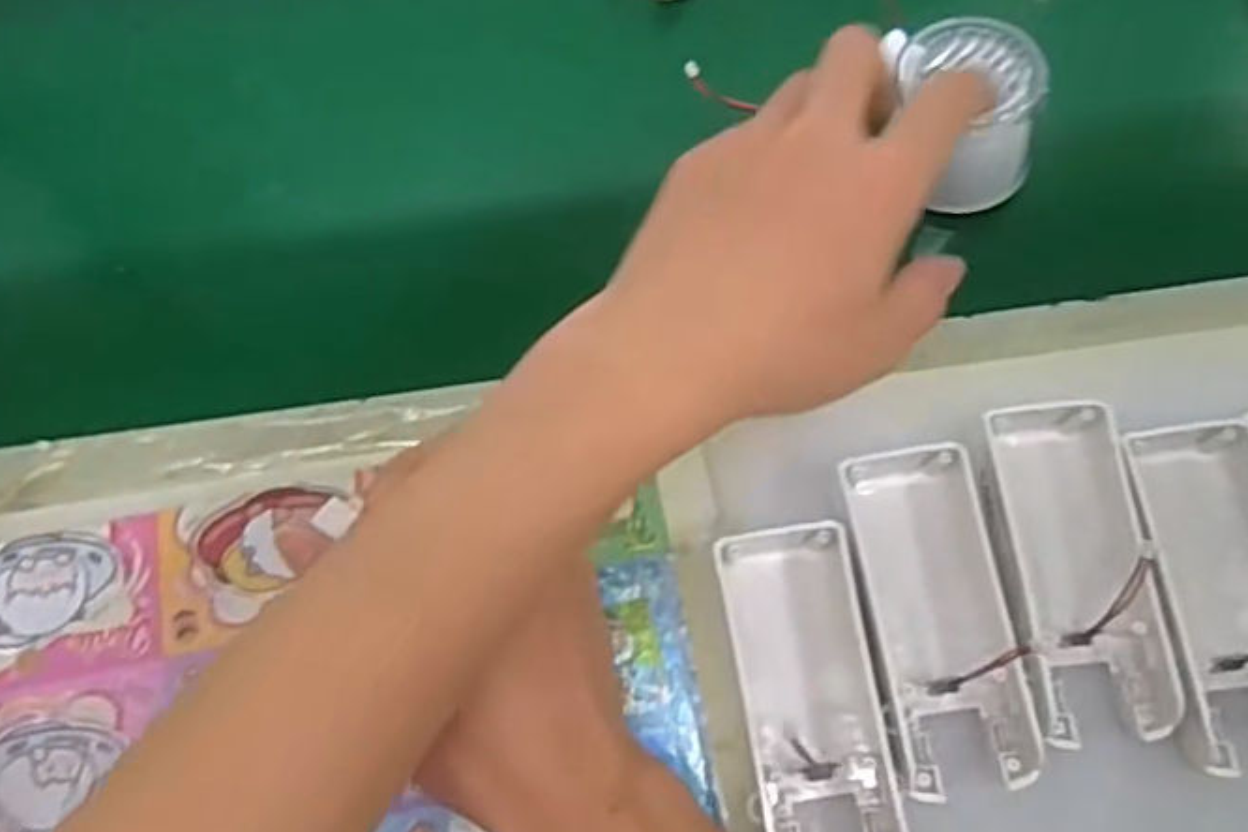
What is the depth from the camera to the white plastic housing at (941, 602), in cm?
35.7
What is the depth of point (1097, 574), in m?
0.345
